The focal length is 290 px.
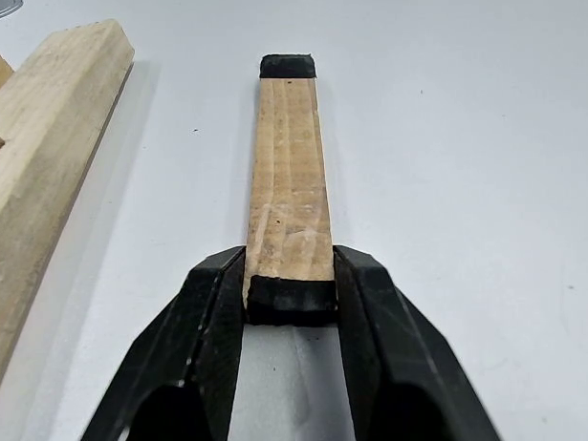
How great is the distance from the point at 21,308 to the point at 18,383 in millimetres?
23

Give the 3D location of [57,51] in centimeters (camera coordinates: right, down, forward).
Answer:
(-12.5, -9.0, 15.7)

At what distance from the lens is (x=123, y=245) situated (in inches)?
4.56

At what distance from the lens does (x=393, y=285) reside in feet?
0.224

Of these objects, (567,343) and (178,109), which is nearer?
(567,343)

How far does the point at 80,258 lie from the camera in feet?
0.367

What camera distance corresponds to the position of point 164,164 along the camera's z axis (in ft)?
0.467

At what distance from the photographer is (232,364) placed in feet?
0.241

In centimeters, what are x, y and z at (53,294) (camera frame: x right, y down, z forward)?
(-8.7, 2.7, 10.3)

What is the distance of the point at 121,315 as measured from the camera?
9.9 centimetres

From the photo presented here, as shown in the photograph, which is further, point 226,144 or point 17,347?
point 226,144

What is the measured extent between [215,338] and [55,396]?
0.208 ft

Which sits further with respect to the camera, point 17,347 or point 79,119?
point 79,119

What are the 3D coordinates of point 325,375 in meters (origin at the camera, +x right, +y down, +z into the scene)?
(0.010, 0.049, 0.088)

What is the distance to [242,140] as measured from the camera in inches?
6.06

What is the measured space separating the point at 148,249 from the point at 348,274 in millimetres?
82

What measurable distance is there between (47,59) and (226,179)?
114mm

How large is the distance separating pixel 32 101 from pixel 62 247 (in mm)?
67

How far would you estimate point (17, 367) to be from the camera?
87mm

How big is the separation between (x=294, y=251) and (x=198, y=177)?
0.068 meters

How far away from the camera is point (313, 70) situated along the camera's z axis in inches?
6.50
